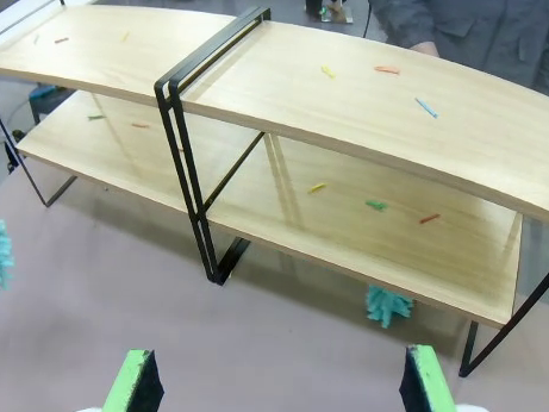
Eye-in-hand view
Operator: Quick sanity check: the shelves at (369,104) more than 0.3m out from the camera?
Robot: Yes.
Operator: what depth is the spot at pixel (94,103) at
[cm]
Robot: 74.0cm.
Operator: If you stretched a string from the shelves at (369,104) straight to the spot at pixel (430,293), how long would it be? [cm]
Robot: 22.3cm.
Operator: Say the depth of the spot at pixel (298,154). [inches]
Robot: 24.6in.
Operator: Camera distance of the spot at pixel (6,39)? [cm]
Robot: 58.2cm.
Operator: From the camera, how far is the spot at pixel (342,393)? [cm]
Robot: 54.4cm.
